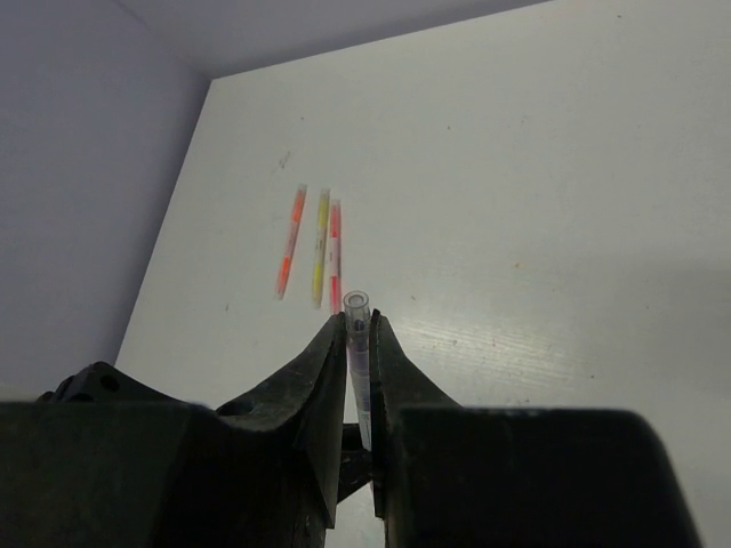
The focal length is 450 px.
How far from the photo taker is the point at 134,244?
73.7 centimetres

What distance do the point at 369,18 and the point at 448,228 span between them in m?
0.322

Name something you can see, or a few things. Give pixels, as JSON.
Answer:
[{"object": "clear pen cap", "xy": [356, 303]}]

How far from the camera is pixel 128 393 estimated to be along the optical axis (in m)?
0.178

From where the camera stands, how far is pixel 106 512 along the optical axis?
0.029 meters

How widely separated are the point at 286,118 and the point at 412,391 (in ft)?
2.078

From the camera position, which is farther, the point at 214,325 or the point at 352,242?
the point at 214,325

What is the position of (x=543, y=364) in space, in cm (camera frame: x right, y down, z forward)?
(14.1, 7.8, 37.6)

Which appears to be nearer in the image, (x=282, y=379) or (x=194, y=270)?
(x=282, y=379)

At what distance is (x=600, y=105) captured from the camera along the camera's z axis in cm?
41.3

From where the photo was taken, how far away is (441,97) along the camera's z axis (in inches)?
20.23

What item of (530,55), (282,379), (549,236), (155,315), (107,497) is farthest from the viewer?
(155,315)

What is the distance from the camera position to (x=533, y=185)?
425mm

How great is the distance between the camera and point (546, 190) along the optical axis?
41.7 centimetres

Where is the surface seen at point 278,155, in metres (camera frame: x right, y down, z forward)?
(-0.137, -0.165, 0.637)

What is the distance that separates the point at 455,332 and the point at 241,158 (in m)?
0.444

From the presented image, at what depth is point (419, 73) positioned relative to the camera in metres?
0.542
